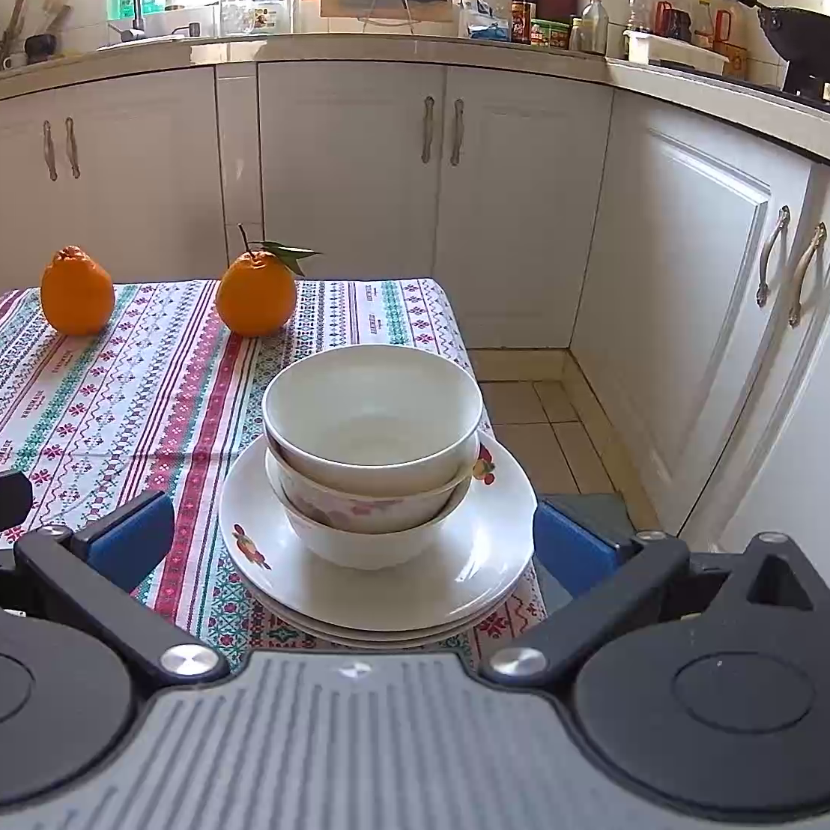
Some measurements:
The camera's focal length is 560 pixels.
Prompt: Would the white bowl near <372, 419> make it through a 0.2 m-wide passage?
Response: yes

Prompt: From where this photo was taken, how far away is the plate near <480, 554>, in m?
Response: 0.300 m

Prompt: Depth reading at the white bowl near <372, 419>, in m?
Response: 0.306 m

